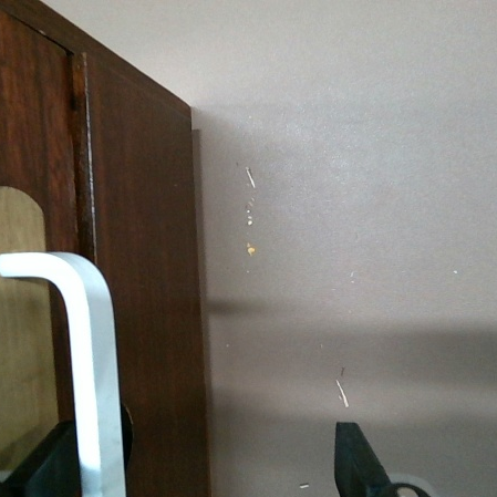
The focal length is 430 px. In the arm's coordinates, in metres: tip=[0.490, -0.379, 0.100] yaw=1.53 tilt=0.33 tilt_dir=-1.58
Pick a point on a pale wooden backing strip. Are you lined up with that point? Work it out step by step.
Pale wooden backing strip: pixel (8, 331)
Going straight down, the gripper lands at: (276, 353)
Offset right in the picture ≈ -0.045 m
Offset up in the picture ≈ 0.048 m
Picture right, in the arm's axes = (cos(yaw), sin(yaw)) = (cos(1.53), sin(1.53)) = (0.041, 0.999)
Picture up, in the arm's axes = (-sin(yaw), cos(yaw)) = (-0.999, 0.041)
Move = offset right × picture right + offset up × picture up = -0.045 × (0.041, 0.999) + 0.048 × (-0.999, 0.041) = (-0.050, -0.043) m
New position = tip + move = (0.490, -0.379) + (-0.050, -0.043) = (0.440, -0.422) m
Length of the move = √((-0.050)² + (-0.043)²) = 0.066 m
Lined up (within 0.02 m)? 0.066 ≥ 0.02, so no
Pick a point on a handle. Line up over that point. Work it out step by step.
Handle: pixel (94, 375)
Going straight down, the gripper lands at: (276, 353)
Offset right in the picture ≈ -0.016 m
Offset up in the picture ≈ 0.036 m, ignoring height (the point only appears below the landing spot because of the viewpoint)
Picture right, in the arm's axes = (cos(yaw), sin(yaw)) = (cos(1.53), sin(1.53)) = (0.041, 0.999)
Picture up, in the arm's axes = (-sin(yaw), cos(yaw)) = (-0.999, 0.041)
Move = offset right × picture right + offset up × picture up = -0.016 × (0.041, 0.999) + 0.036 × (-0.999, 0.041) = (-0.037, -0.015) m
New position = tip + move = (0.490, -0.379) + (-0.037, -0.015) = (0.453, -0.394) m
Length of the move = √((-0.037)² + (-0.015)²) = 0.040 m
Lined up before the move (within 0.02 m)? 0.040 ≥ 0.02, so no
